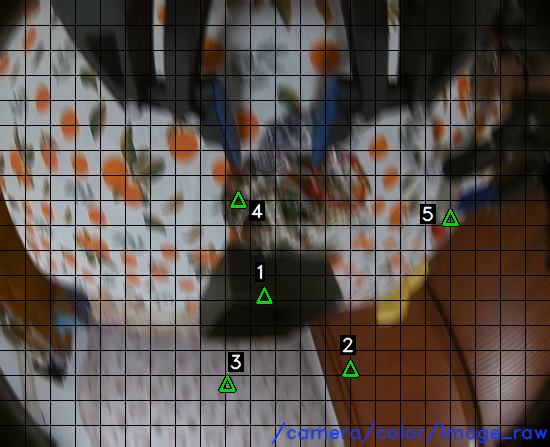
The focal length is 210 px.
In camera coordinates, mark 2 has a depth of ninety-two centimetres.
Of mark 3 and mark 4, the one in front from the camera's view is mark 4.
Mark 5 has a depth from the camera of thirteen centimetres.
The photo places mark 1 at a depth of seventeen centimetres.
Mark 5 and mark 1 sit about seventeen centimetres from each other.
